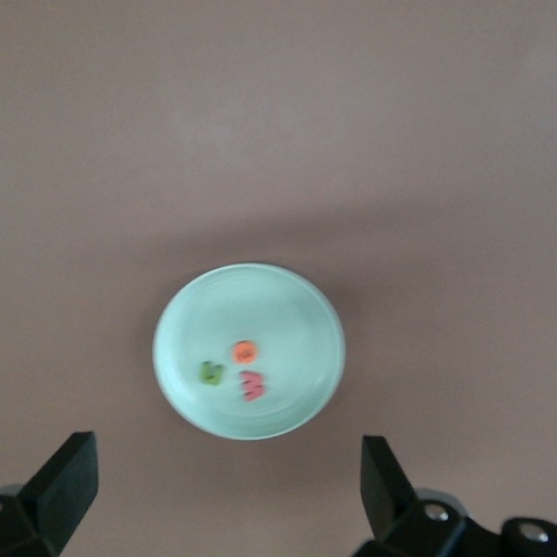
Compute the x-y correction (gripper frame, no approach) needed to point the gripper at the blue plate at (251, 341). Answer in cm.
0.1 centimeters to the right, 4.6 centimeters down

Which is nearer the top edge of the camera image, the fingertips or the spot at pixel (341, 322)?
the spot at pixel (341, 322)

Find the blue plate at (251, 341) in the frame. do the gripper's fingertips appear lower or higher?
lower

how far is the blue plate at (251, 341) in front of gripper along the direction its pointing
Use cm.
~32.6 centimeters

